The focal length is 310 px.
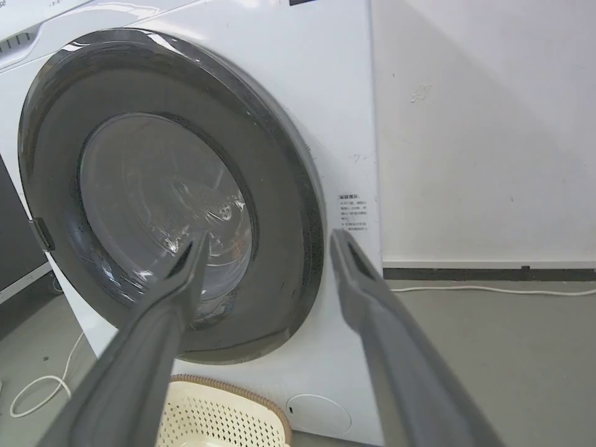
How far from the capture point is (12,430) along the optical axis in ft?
2.085

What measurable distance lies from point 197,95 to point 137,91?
8.7 cm

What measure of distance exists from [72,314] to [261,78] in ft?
3.960

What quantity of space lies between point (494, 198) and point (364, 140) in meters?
0.687

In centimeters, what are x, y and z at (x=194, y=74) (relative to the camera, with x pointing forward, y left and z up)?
(30.4, 10.8, 15.6)

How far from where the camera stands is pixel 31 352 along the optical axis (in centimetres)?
88.5

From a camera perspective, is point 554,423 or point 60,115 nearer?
point 60,115

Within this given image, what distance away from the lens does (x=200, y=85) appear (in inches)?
12.14

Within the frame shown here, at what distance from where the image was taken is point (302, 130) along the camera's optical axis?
1.119 ft

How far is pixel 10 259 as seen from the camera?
0.954 metres

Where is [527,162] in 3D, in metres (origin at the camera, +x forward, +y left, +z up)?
(0.804, -0.566, 0.152)

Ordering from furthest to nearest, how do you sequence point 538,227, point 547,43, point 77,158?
point 538,227 → point 547,43 → point 77,158

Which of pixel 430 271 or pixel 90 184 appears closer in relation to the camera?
pixel 90 184

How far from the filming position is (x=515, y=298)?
34.69 inches

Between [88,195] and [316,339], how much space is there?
435 mm

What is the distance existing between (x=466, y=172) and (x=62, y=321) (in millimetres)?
1417

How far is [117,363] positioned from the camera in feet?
0.196

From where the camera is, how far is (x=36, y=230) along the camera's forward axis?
45.0 centimetres

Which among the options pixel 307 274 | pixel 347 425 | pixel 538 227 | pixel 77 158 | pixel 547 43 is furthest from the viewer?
pixel 538 227

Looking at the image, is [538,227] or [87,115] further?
[538,227]

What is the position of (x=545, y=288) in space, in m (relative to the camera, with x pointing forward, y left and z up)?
(0.889, -0.674, -0.179)

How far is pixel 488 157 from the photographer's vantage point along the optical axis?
32.08 inches

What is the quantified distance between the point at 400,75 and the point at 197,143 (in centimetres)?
60.9
